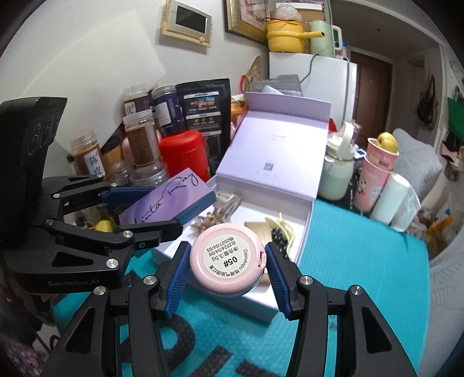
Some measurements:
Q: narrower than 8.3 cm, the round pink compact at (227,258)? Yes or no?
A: yes
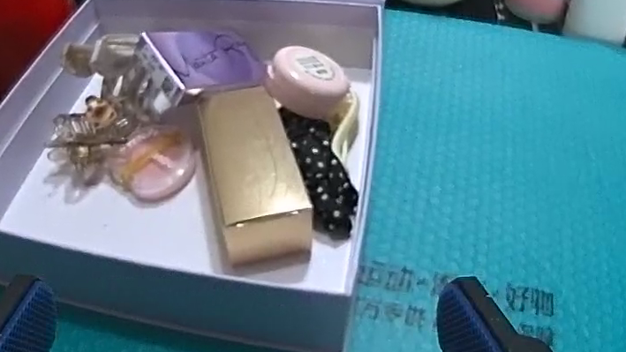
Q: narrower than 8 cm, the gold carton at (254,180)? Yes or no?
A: yes
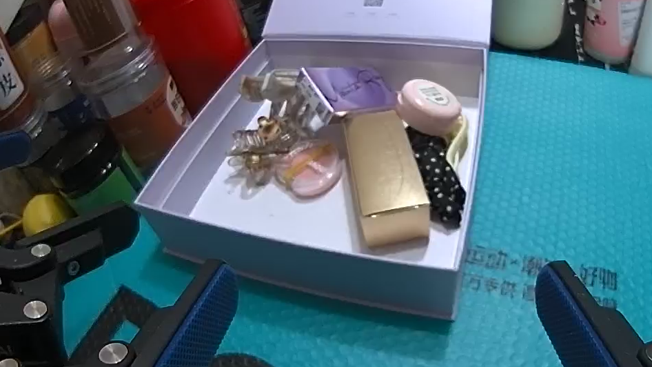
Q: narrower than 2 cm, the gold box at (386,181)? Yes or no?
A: no
